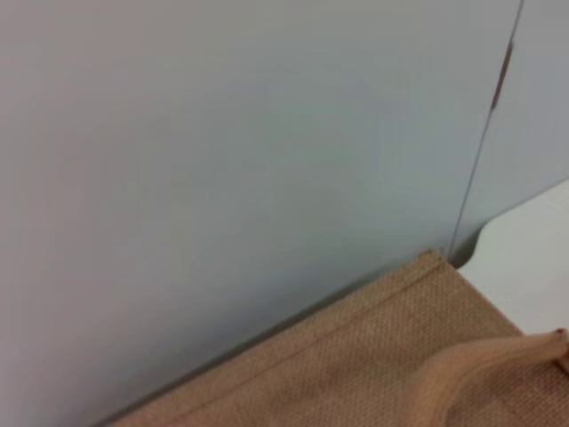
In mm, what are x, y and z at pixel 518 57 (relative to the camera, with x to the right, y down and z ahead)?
(146, -97, 333)

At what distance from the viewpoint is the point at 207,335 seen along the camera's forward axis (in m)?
0.349

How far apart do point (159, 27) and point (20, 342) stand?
0.557 ft

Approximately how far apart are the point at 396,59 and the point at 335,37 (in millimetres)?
45

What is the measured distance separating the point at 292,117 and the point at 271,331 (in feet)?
0.575

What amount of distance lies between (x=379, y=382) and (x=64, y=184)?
0.209 m

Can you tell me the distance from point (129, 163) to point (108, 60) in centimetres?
4.8

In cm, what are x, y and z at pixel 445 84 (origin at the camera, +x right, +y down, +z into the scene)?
(9.6, -7.6, 31.4)

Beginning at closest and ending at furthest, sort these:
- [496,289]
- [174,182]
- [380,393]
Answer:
[174,182] < [380,393] < [496,289]

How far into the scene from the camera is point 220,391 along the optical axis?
318 millimetres

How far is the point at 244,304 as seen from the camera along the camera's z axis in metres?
0.348

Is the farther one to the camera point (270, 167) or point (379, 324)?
point (379, 324)

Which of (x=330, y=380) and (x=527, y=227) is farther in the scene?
(x=527, y=227)

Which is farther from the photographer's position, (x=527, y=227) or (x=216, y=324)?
(x=527, y=227)

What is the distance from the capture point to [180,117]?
9.30 inches

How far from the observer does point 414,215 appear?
1.251ft

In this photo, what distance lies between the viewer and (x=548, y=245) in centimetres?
41.5

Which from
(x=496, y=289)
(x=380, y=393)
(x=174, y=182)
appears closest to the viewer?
(x=174, y=182)

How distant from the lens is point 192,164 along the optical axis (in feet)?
0.836

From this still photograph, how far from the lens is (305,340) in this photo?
332 millimetres

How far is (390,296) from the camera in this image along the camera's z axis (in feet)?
1.149

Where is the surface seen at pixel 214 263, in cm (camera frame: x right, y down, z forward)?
(-3.6, 2.7, 30.8)

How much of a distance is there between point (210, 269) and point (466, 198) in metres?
0.204
